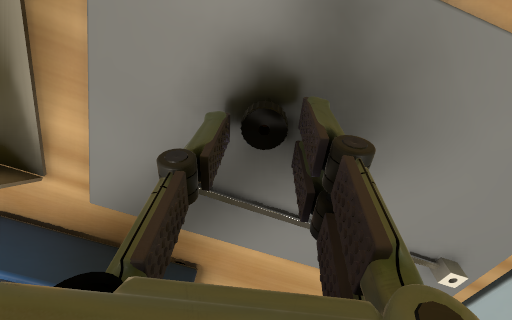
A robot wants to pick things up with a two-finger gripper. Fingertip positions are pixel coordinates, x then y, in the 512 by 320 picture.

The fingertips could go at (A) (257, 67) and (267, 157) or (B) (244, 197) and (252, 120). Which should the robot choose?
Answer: A

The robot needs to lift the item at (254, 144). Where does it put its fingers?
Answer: [[227, 114], [305, 120]]

